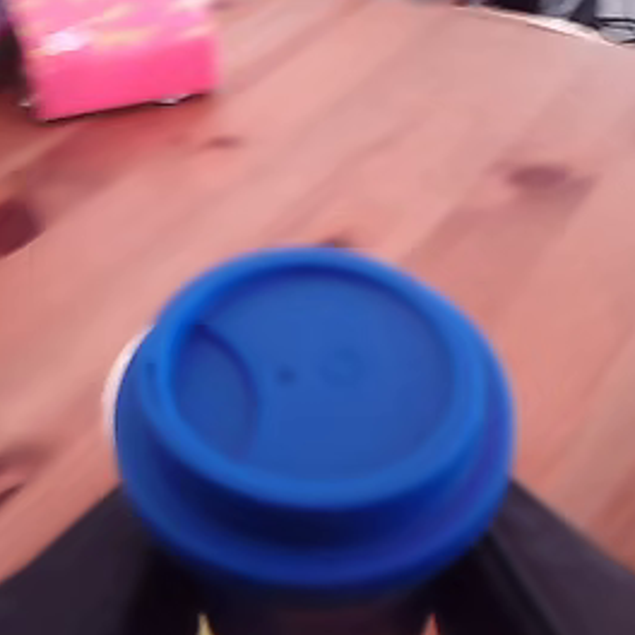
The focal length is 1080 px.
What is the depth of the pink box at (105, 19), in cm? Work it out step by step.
Physical size: about 9.7 cm
Edge pixels: (17, 34), (207, 3)
Size in pixels = sqrt((207 - 17)^2 + (34 - 3)^2) = 193 px
Depth = focal length * physical size / size in pixels = 1080 * 9.7 / 193 = 54.3 cm
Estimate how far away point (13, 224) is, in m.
0.454
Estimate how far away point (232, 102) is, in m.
0.542
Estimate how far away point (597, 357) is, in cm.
37.8
